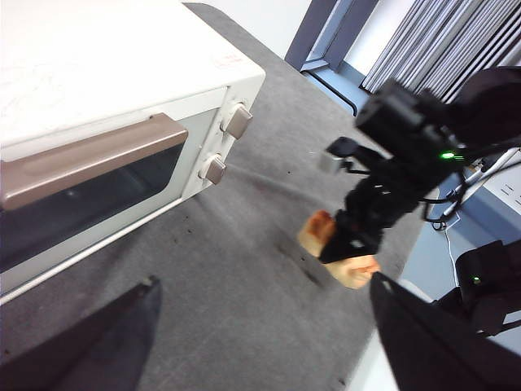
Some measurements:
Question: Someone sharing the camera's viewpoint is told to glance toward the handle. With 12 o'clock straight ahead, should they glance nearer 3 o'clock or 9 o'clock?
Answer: 9 o'clock

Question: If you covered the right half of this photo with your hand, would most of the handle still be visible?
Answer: Yes

